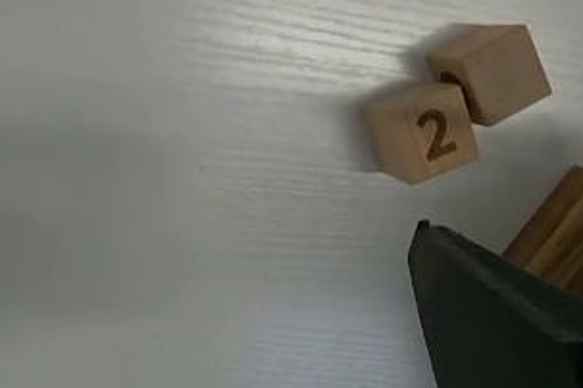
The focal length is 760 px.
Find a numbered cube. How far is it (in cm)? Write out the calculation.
Location: (422, 129)
Endpoints: (375, 147), (468, 116)
Size in pixels = √((468 - 375)² + (147 - 116)²) = 98 px
Physical size ≈ 3.7 cm
Depth = focal length · physical size / size in pixels = 760 · 3.7 / 98 = 28.7 cm
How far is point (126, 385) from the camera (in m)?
0.304
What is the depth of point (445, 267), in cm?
12.9
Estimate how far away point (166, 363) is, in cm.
30.6
